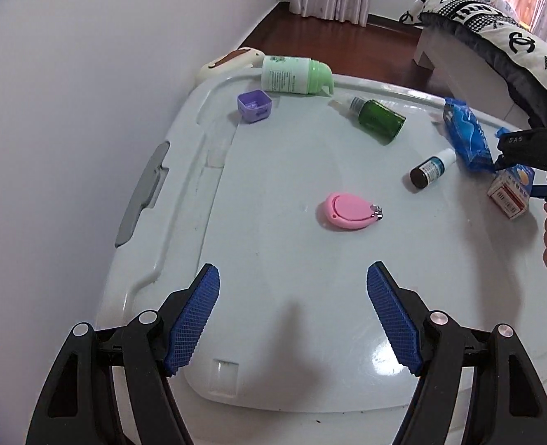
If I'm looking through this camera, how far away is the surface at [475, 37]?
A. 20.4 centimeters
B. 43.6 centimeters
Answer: B
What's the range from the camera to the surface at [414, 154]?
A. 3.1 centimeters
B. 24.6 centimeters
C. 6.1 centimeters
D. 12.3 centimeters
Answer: B
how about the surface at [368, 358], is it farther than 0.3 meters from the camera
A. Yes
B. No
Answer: B
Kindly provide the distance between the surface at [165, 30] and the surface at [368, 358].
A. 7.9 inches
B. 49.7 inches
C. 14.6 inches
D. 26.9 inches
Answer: D
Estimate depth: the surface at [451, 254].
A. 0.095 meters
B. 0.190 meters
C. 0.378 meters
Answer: B
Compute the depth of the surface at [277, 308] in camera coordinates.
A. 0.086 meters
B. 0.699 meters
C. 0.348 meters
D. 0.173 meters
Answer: D
